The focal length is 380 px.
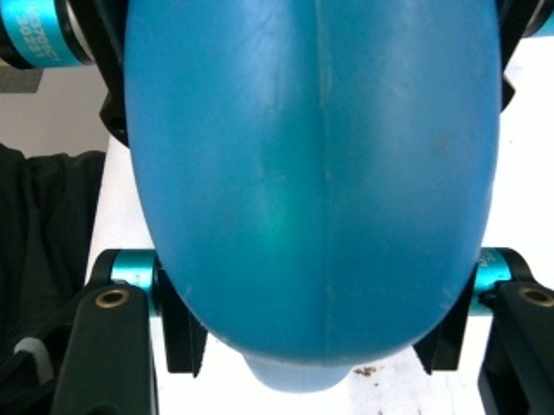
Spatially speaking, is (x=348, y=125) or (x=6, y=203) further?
(x=6, y=203)

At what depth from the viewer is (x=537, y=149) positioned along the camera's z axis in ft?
1.245

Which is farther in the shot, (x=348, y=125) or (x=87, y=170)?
(x=87, y=170)

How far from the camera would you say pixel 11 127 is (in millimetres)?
1211

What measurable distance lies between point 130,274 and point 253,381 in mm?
251

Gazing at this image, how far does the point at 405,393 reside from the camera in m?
0.290

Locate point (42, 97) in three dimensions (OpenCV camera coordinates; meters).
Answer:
(-0.817, -0.383, 1.263)

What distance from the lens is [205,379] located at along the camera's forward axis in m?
0.294

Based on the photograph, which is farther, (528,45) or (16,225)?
(528,45)

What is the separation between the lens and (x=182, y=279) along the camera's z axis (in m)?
0.060

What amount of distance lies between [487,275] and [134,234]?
0.322m

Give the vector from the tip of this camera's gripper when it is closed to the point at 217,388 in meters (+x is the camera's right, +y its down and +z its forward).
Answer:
(-0.050, 0.135, 0.179)

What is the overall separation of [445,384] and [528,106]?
0.971 feet

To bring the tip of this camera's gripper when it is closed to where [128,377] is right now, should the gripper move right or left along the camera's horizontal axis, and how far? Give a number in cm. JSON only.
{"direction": "left", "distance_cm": 2.3}

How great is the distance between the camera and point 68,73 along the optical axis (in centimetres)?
131.5

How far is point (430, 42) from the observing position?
46mm

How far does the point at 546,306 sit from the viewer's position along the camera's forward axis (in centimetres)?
6.5

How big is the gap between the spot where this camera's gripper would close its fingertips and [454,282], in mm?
57

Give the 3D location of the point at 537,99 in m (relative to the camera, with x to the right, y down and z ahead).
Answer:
(0.272, -0.114, 0.405)

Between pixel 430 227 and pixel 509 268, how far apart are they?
3.3cm

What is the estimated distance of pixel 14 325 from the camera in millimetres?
299

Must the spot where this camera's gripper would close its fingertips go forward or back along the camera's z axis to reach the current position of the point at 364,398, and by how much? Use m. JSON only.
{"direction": "forward", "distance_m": 0.176}

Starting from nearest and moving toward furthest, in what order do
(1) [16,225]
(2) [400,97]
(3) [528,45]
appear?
(2) [400,97], (1) [16,225], (3) [528,45]

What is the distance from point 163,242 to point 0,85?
162.9cm

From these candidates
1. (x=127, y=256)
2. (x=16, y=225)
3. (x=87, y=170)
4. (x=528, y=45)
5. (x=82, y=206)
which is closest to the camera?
(x=127, y=256)

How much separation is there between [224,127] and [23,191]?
0.386 m

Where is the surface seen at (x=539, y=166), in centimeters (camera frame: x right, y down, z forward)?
(25.1, -3.9, 37.1)
